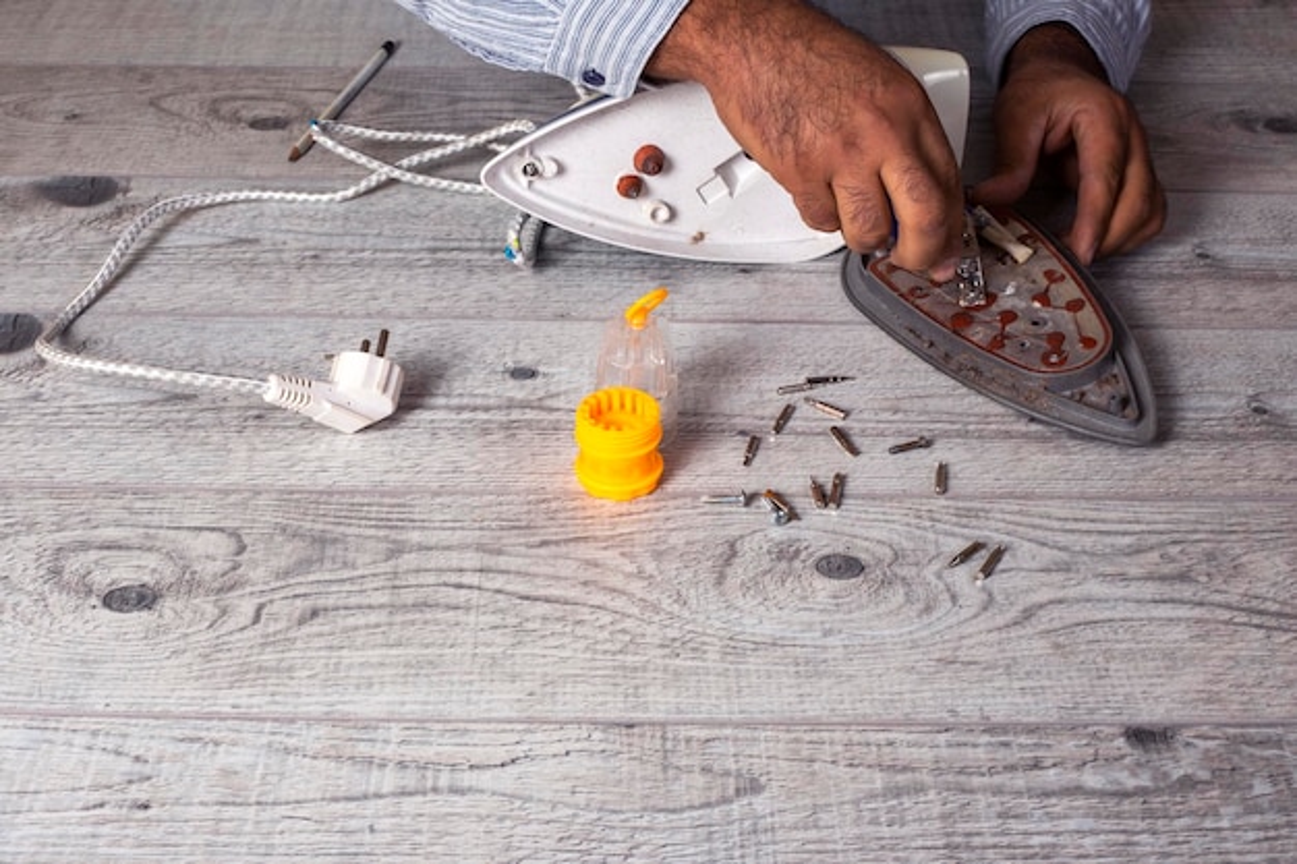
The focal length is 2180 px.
1. From the image, estimate how long the white clothing iron really is.
Looks like 25 cm.
2. Could you tell me the width of the white clothing iron?
roughly 9 cm
3. For a two-finger grasp, how wide is the white power plug?
I'd put it at 4 cm.
4. Is the breadth of the plastic packaging near 641,359 smaller than 7 cm? Answer yes or no.
Yes.
